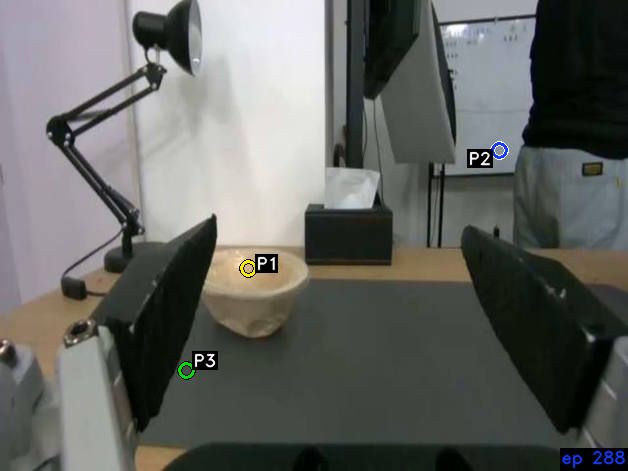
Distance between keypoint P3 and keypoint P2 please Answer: 2.854 metres
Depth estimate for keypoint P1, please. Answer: 0.540 metres
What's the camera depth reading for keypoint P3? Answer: 0.388 metres
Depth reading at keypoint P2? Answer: 2.597 metres
